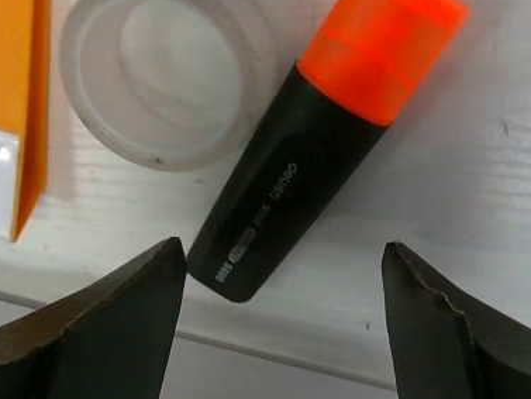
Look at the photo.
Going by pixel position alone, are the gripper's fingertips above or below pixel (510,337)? above
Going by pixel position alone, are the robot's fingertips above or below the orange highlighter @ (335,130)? below
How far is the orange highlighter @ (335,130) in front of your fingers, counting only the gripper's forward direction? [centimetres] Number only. 1.3
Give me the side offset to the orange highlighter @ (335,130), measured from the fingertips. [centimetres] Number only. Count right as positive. 1.3
